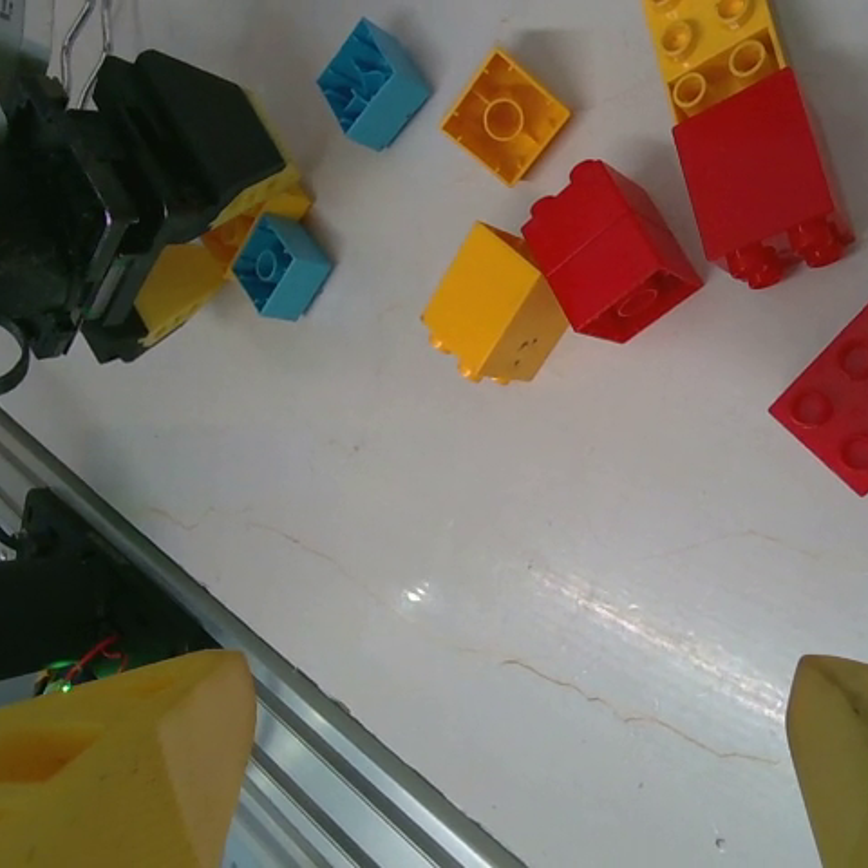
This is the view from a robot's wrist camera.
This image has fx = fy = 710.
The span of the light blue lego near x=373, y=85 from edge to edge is 38 millimeters.
